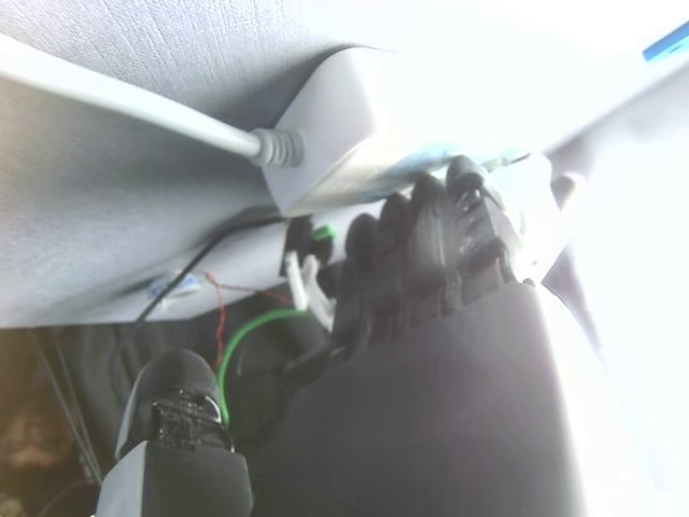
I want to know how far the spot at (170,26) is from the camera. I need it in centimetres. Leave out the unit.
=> 8.1
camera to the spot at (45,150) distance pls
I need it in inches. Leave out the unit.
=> 4.1
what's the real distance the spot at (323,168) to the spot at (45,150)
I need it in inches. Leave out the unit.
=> 3.3
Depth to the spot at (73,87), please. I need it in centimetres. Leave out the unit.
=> 7.3
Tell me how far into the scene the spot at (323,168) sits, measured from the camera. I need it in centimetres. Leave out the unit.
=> 12.7
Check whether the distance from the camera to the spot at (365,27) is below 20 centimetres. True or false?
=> True.
